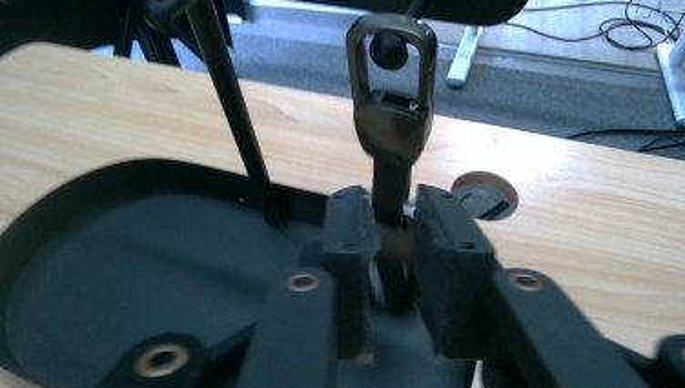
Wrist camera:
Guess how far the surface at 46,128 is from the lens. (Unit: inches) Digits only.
14.8
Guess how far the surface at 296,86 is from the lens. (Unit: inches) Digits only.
60.9
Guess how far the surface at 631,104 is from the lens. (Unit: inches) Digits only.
54.5
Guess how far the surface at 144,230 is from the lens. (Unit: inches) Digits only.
11.4
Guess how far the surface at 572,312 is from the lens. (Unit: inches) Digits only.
2.4
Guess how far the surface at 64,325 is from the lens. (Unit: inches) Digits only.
9.7
